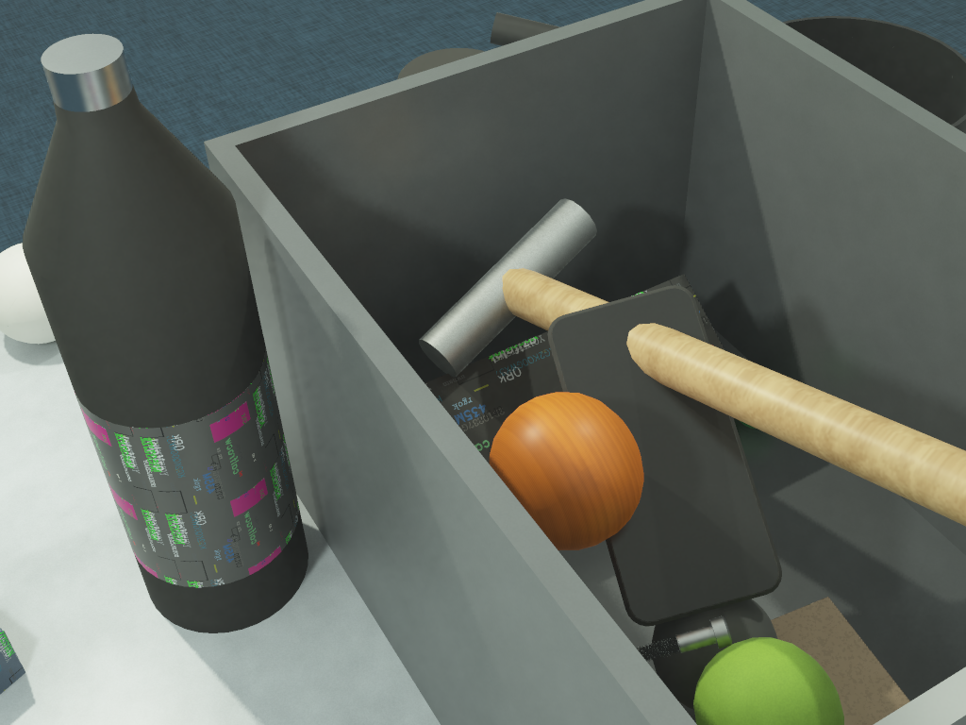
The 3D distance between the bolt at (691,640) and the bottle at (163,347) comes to 25 cm.
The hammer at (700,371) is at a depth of 52 cm.
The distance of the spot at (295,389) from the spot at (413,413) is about 17 cm.
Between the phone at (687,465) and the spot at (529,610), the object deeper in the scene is the phone at (687,465).
